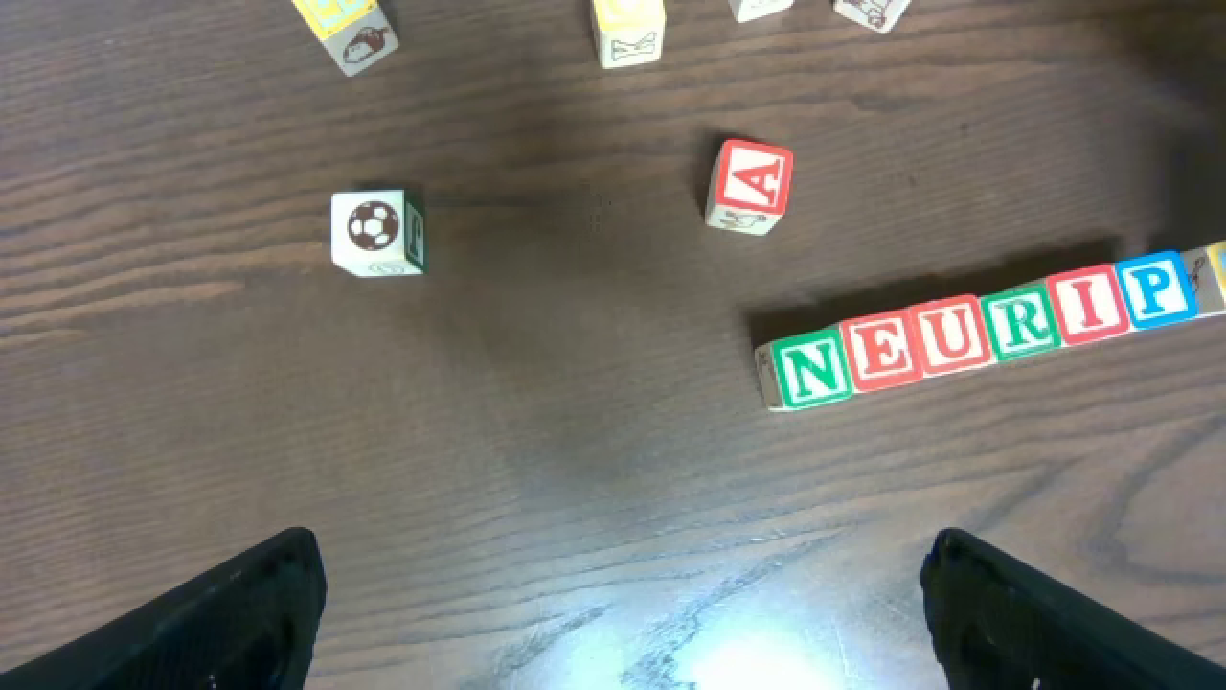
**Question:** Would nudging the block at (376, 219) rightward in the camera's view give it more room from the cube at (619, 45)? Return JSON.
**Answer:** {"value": "no"}

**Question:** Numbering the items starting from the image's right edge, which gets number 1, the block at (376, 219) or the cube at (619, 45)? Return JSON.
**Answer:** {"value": "the cube"}

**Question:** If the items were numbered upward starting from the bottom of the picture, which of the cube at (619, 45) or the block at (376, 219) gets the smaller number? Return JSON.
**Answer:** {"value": "the block"}

